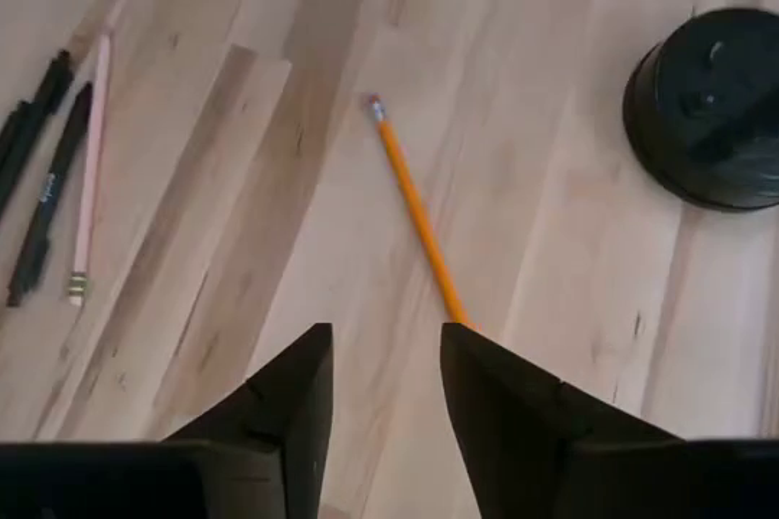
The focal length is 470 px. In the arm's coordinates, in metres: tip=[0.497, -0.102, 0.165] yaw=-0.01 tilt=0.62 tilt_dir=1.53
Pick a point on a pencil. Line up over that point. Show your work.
Pencil: at (395, 157)
Where the gripper would land: (359, 366)
Gap right in the picture ≈ 0.024 m
Gap up in the picture ≈ 0.129 m
Picture right, in the arm's axes = (cos(yaw), sin(yaw)) = (cos(-0.01), sin(-0.01)) = (1.000, -0.010)
Picture up, in the arm's axes = (-sin(yaw), cos(yaw)) = (0.010, 1.000)
Move = gap right × picture right + gap up × picture up = 0.024 × (1.000, -0.010) + 0.129 × (0.010, 1.000) = (0.025, 0.129) m
Goal = tip + move = (0.497, -0.102) + (0.025, 0.129) = (0.522, 0.027) m
Length of the move = √(0.025² + 0.129²) = 0.131 m
Lined up to begin with (within 0.02 m)? 0.131 ≥ 0.02, so no
